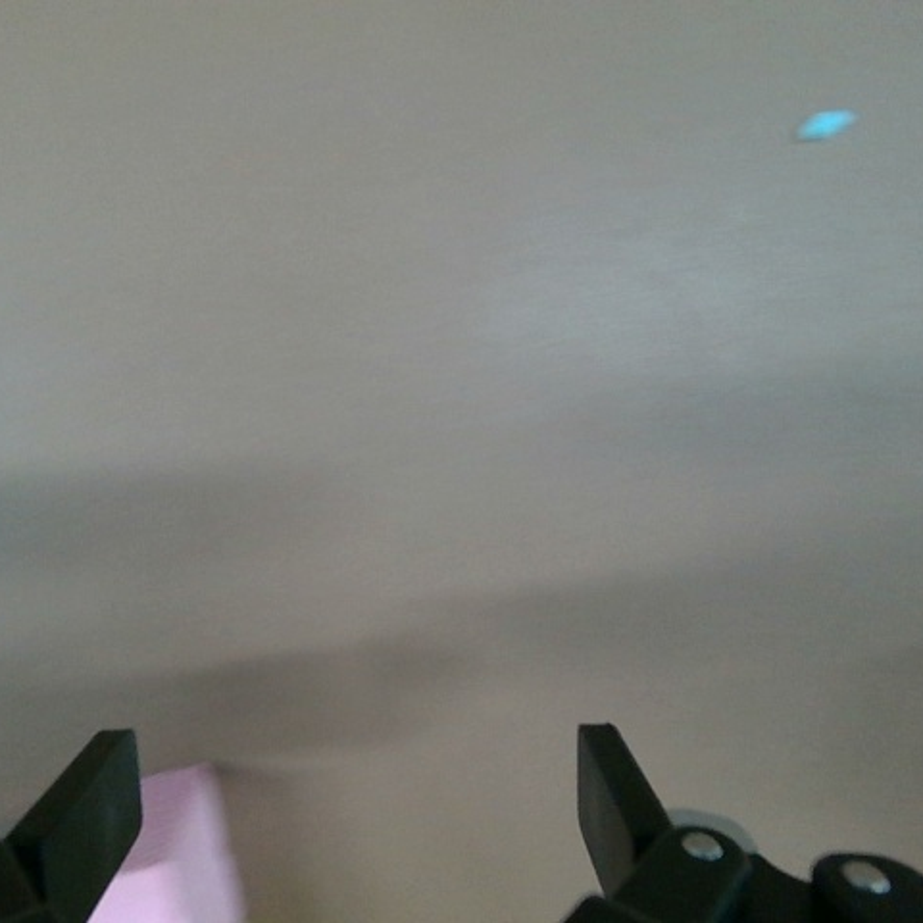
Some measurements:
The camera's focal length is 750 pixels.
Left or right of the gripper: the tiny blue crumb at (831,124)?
Right
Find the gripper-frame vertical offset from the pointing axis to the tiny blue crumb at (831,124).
Up by 17.0 cm
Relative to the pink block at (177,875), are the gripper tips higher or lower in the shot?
Higher
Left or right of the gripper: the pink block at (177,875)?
Left
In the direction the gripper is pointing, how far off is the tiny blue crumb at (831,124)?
About 12.1 cm
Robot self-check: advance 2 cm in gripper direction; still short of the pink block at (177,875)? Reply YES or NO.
YES
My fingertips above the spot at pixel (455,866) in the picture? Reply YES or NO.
YES
